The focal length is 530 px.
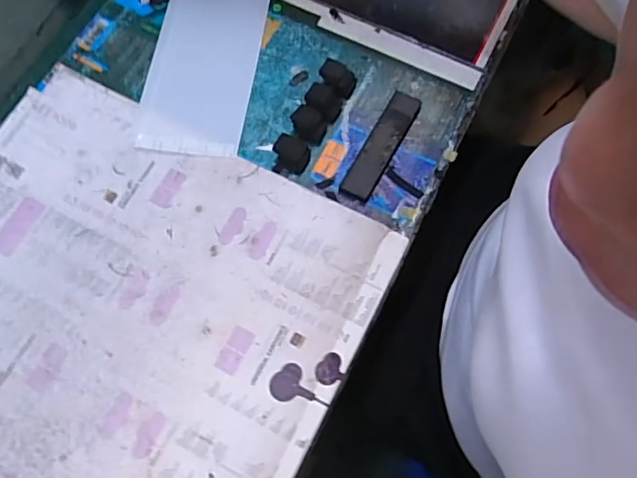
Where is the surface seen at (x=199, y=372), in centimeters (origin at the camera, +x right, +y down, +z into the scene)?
(-9.5, 10.7, 42.4)

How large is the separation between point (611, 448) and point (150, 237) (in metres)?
0.372

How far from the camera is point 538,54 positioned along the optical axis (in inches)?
47.99

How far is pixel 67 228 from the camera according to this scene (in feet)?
1.521

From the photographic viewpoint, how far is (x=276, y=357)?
42.6 centimetres

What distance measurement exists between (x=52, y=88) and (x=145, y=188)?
141 millimetres

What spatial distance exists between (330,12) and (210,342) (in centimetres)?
35.1

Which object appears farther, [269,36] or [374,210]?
[269,36]

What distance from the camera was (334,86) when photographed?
0.489 m

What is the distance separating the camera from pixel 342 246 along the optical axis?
45.5 centimetres

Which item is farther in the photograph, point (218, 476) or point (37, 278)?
point (37, 278)

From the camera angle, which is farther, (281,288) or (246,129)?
(246,129)

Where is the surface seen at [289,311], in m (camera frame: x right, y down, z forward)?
(-0.024, 0.060, 0.438)

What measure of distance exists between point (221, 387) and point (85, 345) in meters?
0.118

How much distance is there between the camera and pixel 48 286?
1.467 feet

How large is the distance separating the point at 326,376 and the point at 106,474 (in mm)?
181

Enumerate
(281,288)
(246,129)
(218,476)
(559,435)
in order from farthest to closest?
(246,129), (281,288), (218,476), (559,435)

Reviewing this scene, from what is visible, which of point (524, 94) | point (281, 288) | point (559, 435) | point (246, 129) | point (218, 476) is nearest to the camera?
point (559, 435)

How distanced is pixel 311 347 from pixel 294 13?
0.340m

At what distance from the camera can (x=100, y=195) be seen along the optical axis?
0.475 m

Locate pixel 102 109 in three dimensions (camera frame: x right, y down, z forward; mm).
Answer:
(-207, -124, 505)

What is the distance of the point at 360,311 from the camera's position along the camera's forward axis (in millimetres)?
439

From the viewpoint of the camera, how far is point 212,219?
467mm
